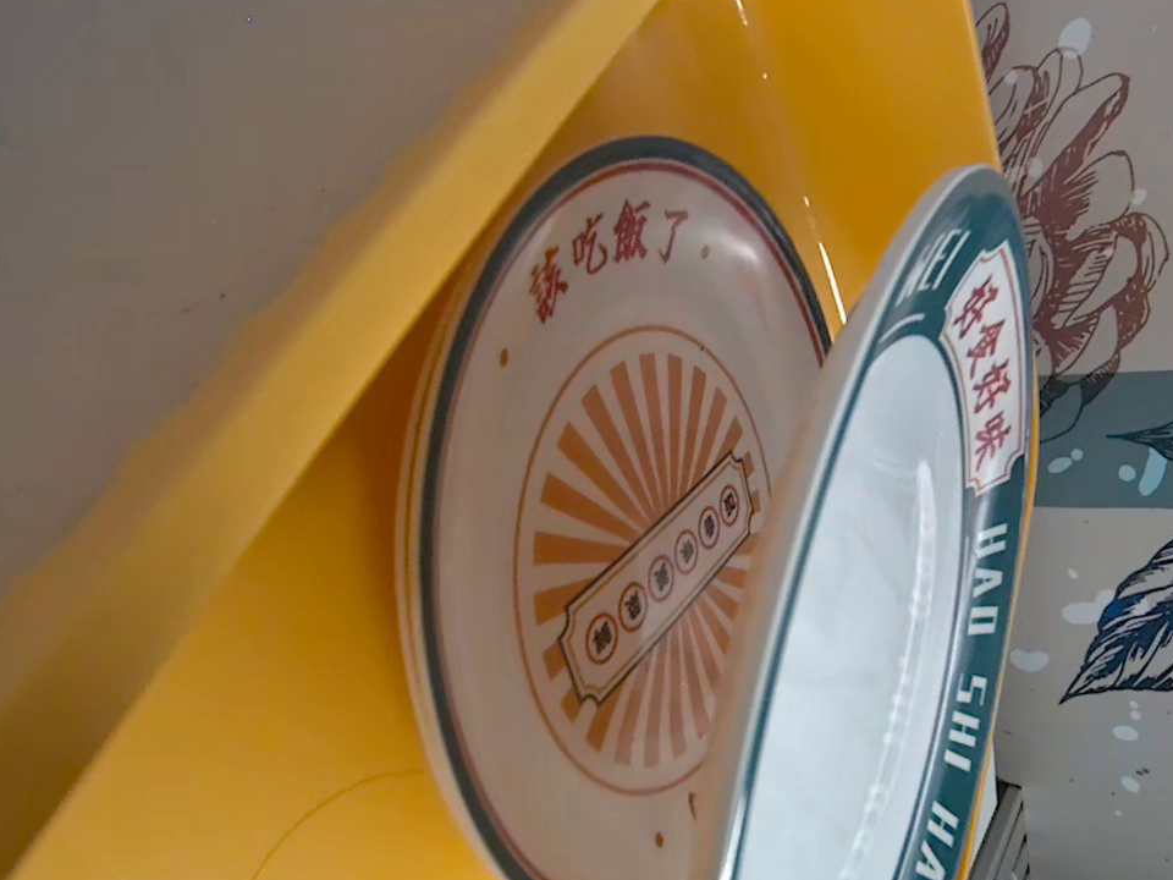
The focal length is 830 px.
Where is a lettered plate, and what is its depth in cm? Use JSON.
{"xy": [620, 381], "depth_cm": 19.9}
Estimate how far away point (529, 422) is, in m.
0.17
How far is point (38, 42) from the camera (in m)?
0.12
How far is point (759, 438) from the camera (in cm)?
25.2
